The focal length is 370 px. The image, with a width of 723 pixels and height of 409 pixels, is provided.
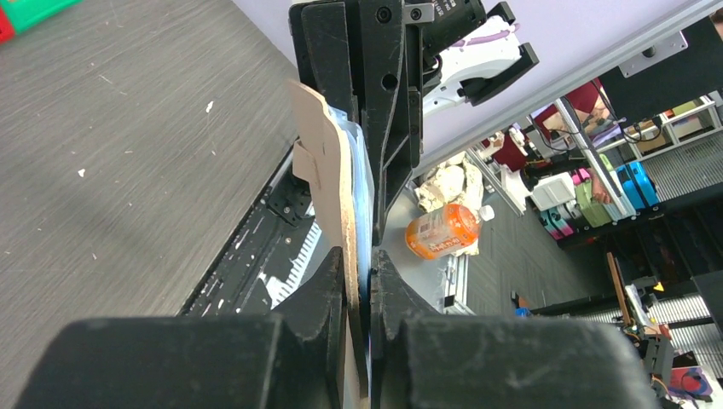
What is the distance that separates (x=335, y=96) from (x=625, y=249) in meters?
5.530

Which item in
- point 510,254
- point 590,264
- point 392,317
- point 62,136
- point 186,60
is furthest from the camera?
point 590,264

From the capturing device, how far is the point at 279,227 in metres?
0.620

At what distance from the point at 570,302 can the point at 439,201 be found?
3.072 meters

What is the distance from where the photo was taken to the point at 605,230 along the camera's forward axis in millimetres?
4434

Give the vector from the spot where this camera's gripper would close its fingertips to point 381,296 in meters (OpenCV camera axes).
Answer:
(0.007, 0.004, -0.060)

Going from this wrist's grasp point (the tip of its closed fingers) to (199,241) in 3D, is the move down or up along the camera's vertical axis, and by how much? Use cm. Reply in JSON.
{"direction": "down", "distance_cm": 3.1}

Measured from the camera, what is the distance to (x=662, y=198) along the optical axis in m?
4.172

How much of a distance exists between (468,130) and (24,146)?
793mm

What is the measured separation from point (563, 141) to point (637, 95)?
195 millimetres

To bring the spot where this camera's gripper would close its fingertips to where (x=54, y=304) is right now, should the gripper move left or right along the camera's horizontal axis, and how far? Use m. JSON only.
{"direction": "left", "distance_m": 0.313}

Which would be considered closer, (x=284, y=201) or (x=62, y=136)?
(x=62, y=136)

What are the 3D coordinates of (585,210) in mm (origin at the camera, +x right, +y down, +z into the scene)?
(2741, 39, 4474)

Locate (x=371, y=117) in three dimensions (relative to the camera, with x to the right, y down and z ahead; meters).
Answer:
(0.005, -0.044, 0.183)

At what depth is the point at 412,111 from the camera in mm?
218

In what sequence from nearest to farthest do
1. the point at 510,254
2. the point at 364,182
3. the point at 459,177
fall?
the point at 364,182 → the point at 459,177 → the point at 510,254

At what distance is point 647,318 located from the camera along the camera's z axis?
2555 mm

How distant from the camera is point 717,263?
3.925 metres

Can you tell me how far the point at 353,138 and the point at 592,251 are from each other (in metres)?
5.918

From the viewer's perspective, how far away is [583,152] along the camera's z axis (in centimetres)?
93.3

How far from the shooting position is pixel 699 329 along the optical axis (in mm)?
2735

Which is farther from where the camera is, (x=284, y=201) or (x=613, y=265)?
(x=613, y=265)

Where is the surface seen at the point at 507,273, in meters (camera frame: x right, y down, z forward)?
(1.337, 0.605, 3.354)

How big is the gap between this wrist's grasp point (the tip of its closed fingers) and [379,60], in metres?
0.097

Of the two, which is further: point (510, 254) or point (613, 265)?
point (510, 254)

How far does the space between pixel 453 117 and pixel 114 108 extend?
2.174 feet

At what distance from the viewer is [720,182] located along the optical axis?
12.640 feet
